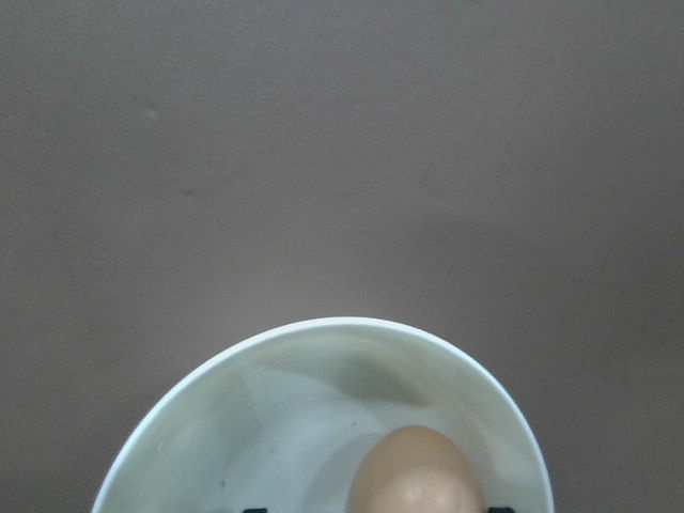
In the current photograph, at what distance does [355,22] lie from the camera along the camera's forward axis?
175 mm

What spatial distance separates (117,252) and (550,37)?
0.18 meters

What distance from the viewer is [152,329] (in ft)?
0.53

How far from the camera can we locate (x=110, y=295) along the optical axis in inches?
6.23

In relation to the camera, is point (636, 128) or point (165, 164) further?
point (636, 128)

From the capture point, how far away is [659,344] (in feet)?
0.65

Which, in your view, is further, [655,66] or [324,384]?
[655,66]

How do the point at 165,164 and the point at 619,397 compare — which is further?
the point at 619,397

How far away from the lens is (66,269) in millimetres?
156

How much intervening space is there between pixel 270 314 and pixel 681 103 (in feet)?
0.61

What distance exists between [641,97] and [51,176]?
0.22m

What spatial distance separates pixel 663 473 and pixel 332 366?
14.5cm

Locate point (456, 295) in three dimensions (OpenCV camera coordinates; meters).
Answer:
(0.042, 0.013, 0.182)

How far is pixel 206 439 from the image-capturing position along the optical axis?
0.518 ft

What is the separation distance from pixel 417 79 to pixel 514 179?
0.170 ft

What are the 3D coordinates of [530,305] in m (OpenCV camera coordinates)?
(0.071, 0.017, 0.188)

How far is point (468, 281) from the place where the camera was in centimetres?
18.3

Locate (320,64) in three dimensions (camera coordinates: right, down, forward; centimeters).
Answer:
(-0.8, -6.8, 17.3)

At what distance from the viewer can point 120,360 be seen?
15.8 cm

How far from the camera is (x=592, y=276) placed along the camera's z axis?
0.19 meters

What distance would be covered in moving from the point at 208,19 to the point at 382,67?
0.06 metres
